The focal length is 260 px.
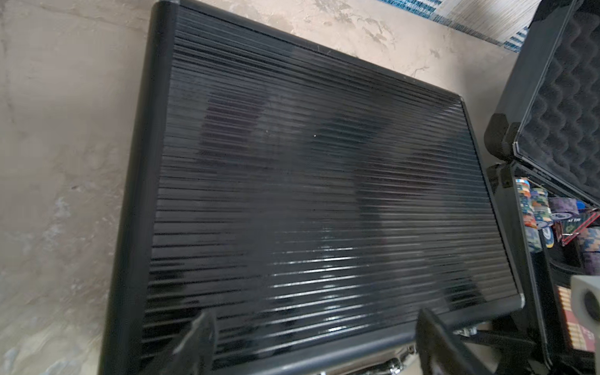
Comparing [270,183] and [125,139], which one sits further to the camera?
[125,139]

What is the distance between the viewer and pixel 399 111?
0.745 ft

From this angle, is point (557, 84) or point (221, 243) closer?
point (221, 243)

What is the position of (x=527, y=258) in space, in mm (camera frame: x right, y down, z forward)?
(247, 72, 271)

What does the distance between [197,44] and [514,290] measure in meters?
0.31

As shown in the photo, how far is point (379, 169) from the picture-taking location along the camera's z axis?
19.9 cm

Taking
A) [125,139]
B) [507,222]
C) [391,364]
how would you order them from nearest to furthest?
[125,139] < [391,364] < [507,222]

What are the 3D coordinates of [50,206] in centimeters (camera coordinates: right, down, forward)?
(-14.4, 1.0, 16.2)

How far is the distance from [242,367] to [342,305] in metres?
0.06

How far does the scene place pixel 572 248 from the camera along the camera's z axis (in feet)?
1.24

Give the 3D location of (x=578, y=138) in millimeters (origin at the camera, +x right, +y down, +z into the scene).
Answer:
(411, -68, 355)

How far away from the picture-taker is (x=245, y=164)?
0.511ft

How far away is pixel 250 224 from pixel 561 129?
458 millimetres

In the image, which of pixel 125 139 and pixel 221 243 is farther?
pixel 125 139

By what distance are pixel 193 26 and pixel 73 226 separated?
0.13 meters

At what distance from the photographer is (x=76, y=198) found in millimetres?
168

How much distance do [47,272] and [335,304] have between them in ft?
0.52

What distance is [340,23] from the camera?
32.2 centimetres

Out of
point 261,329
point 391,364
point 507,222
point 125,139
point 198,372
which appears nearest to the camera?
point 198,372

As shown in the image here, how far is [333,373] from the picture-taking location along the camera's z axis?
7.82 inches

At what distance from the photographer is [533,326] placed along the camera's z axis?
0.25 meters

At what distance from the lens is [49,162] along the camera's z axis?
0.547 feet

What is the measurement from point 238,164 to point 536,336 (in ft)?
1.05
